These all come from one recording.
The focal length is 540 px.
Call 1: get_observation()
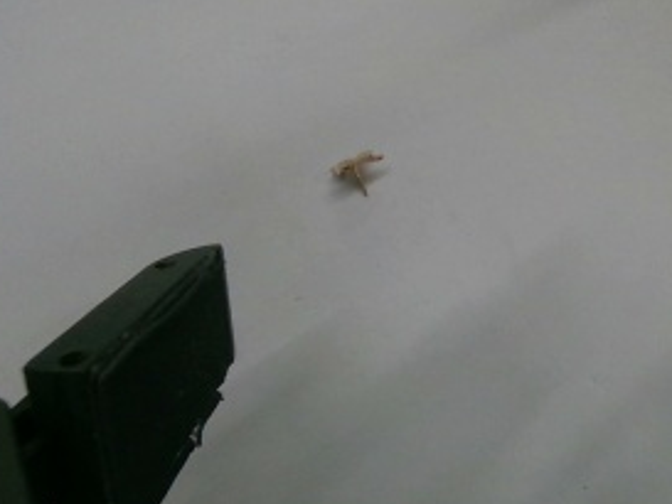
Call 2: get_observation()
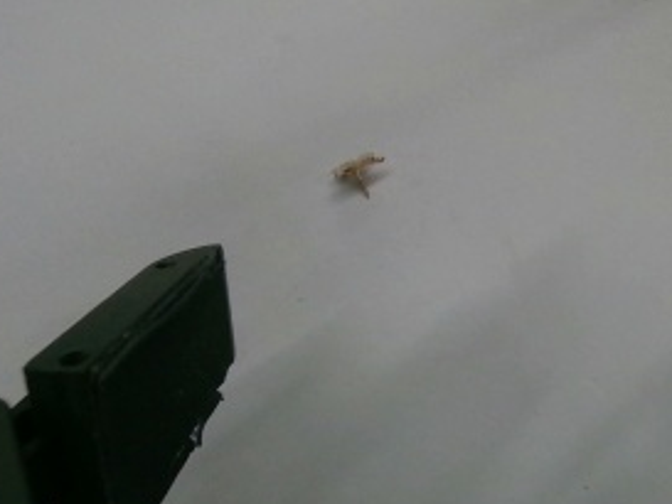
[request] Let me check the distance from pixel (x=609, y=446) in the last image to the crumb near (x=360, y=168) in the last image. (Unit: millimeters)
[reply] 95 mm.
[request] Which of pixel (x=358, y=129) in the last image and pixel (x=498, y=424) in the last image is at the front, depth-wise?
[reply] Pixel (x=498, y=424) in the last image.
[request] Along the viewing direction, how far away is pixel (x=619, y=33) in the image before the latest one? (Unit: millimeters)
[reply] 179 mm.
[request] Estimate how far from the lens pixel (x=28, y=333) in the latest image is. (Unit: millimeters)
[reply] 136 mm.
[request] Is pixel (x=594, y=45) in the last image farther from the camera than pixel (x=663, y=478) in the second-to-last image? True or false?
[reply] True.
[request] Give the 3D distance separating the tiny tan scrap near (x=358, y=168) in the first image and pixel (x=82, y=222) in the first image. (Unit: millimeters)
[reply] 74 mm.
